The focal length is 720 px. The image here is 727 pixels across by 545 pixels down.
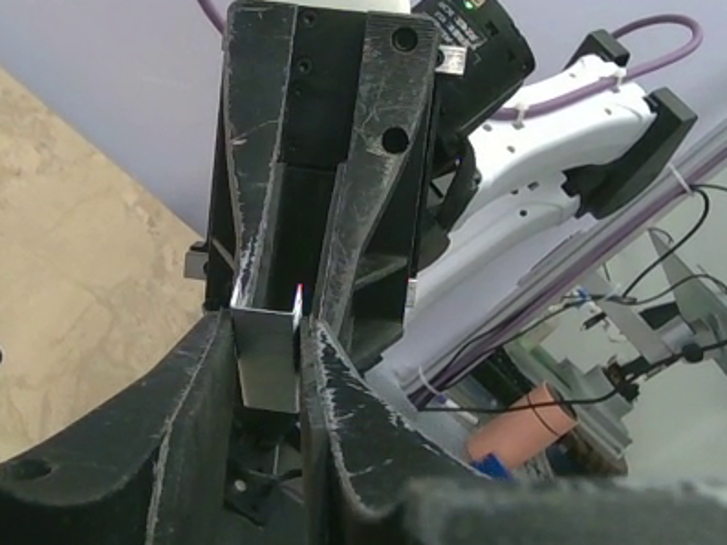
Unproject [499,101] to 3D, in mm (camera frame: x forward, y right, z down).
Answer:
(319, 60, -77)

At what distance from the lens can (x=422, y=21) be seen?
0.683 ft

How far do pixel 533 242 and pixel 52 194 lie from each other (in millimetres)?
557

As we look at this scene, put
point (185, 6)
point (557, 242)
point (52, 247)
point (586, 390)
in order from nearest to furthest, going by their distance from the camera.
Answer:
1. point (52, 247)
2. point (185, 6)
3. point (557, 242)
4. point (586, 390)

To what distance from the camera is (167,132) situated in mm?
795

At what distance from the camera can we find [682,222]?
946 mm

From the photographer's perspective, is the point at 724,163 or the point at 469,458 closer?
the point at 724,163

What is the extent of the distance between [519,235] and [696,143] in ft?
1.279

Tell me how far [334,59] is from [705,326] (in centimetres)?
78.1

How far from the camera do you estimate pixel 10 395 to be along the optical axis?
0.455m

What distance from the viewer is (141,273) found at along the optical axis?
66.8 cm

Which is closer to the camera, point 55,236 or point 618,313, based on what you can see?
point 55,236

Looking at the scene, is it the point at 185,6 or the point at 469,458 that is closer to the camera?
the point at 185,6

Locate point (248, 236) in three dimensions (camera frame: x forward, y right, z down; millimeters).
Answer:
(182, -30, -9)

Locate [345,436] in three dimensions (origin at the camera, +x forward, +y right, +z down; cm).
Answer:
(8.7, -0.2, 1.9)

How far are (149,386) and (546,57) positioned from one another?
29.91 inches

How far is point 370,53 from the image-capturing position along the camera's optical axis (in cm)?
20.9

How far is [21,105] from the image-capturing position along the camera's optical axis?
695 millimetres

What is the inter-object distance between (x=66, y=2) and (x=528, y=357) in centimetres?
105.9

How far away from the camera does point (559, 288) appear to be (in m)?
0.888

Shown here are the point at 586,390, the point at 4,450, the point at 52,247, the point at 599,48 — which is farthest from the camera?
the point at 586,390

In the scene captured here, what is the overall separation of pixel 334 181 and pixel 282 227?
0.021 meters

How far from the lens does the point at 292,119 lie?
211mm
